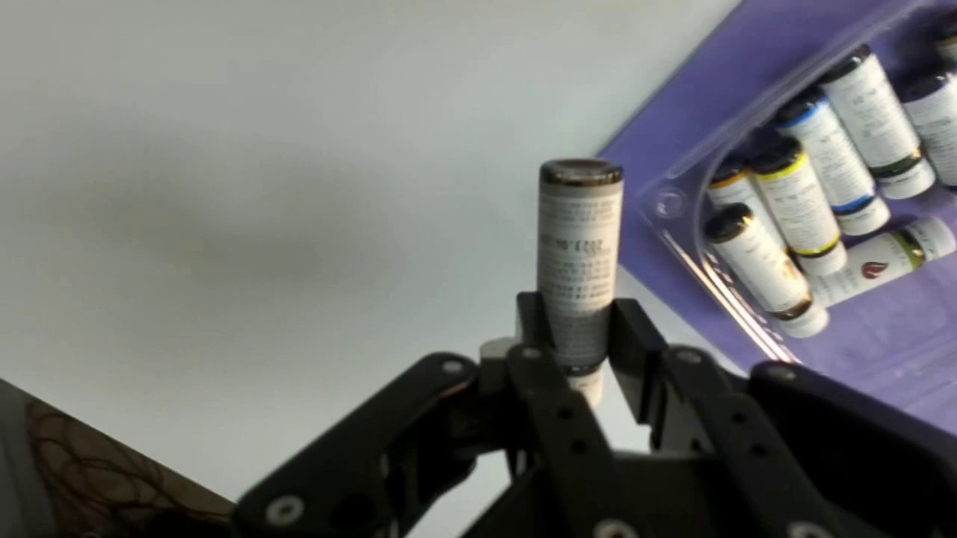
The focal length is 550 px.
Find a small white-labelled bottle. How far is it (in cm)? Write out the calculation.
Position in the image: (579, 246)
Opposite edges: (537, 280), (615, 283)
Apparent size = √((615 − 537)² + (283 − 280)²) = 78 px
Actual size ≈ 2.3 cm
Distance from the camera = focal length × actual size / apparent size = 550 × 2.3 / 78 = 16.2 cm
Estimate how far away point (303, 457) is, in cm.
9.2
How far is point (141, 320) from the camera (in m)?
0.401
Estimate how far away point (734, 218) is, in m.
0.263
